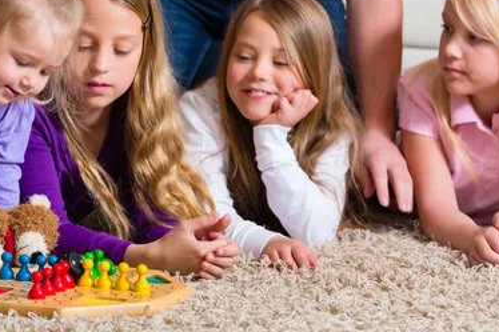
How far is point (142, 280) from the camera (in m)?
2.608
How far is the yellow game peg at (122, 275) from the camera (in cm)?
262.2
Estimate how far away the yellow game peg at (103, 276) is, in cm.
262.5
